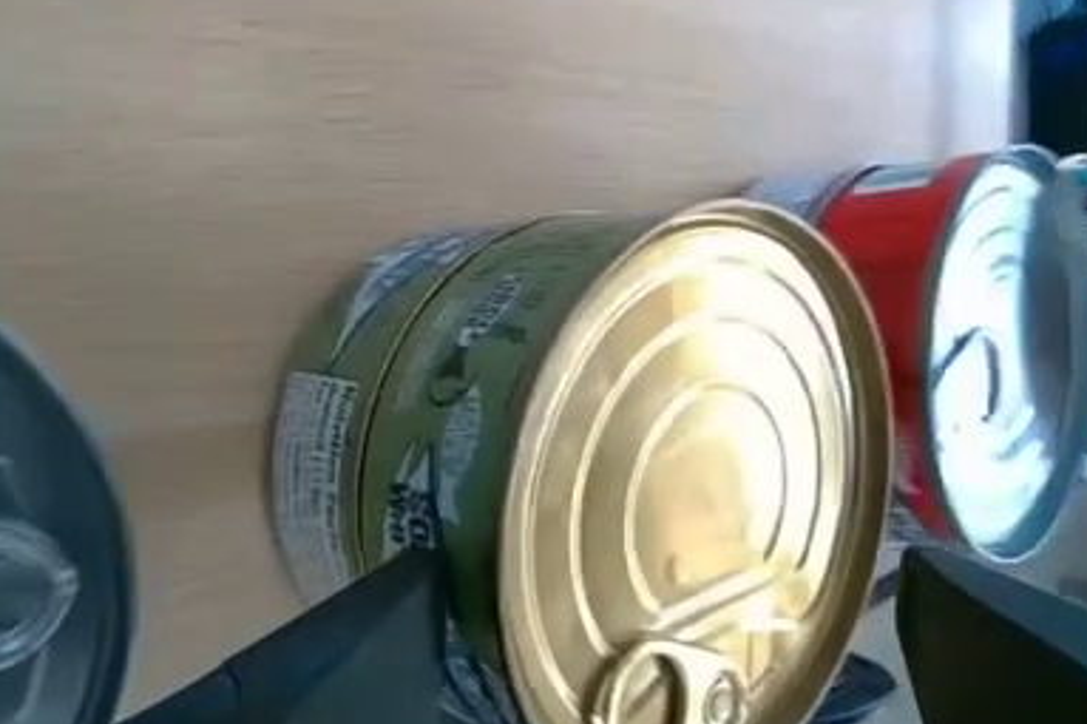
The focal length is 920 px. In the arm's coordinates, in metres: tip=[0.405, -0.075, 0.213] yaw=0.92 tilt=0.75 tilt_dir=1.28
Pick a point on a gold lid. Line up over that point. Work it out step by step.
Gold lid: at (710, 495)
Going straight down, the gripper lands at: (610, 557)
Gap right in the image ≈ 0.020 m
Gap up in the image ≈ 0.007 m
Image right, in the arm's axes = (cos(yaw), sin(yaw)) = (cos(0.92), sin(0.92)) = (0.606, 0.796)
Image up, in the arm's axes = (-sin(yaw), cos(yaw)) = (-0.796, 0.606)
Move = gap right × image right + gap up × image up = 0.020 × (0.606, 0.796) + 0.007 × (-0.796, 0.606) = (0.007, 0.020) m
Goal = tip + move = (0.405, -0.075) + (0.007, 0.020) = (0.412, -0.055) m
Length of the move = √(0.007² + 0.020²) = 0.021 m
Already lined up (within 0.02 m)? 0.021 ≥ 0.02, so no
